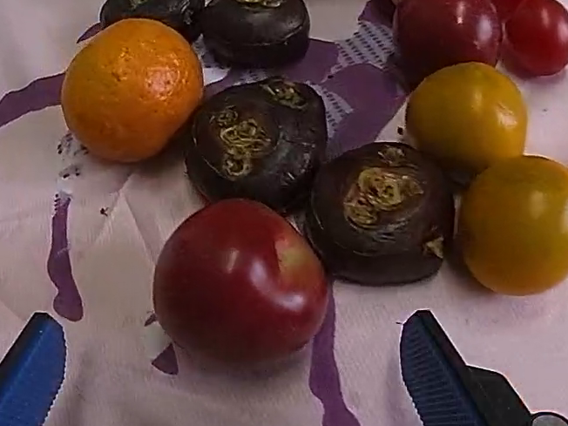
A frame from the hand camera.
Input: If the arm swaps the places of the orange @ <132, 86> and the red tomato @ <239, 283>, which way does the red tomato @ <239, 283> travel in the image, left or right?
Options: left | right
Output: left
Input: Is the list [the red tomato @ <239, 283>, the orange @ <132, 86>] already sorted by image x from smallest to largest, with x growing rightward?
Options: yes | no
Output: no
